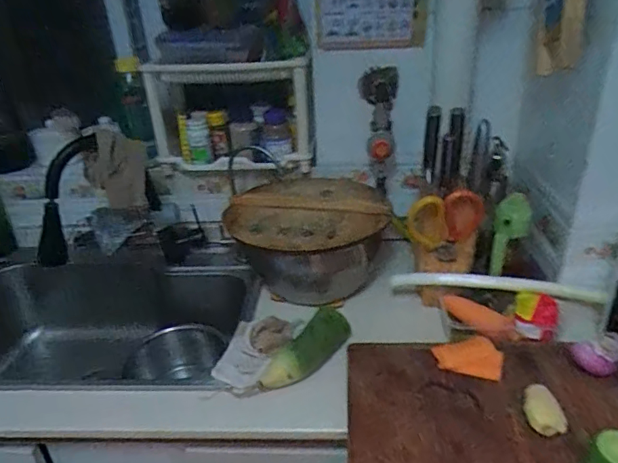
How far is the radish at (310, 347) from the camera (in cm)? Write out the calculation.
Opposite edges: (266, 389), (343, 314)
True size: about 16.6 cm
Apparent size = sqrt((343 - 266)^2 + (389 - 314)^2) = 107 px
Focal length: about 490 px
Distance = focal length * true size / apparent size = 490 * 16.6 / 107 = 76.0 cm
